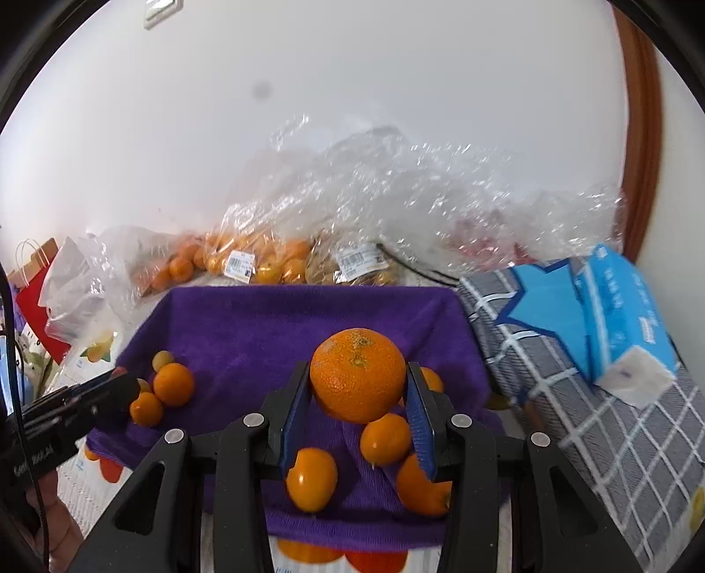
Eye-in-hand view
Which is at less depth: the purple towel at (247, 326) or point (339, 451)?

point (339, 451)

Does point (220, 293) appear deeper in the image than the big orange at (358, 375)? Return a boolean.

true

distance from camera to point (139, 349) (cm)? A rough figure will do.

22 centimeters

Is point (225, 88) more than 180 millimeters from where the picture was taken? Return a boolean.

true

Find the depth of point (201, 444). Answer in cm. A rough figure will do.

7 centimeters

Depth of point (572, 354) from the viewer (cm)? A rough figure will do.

17 centimeters

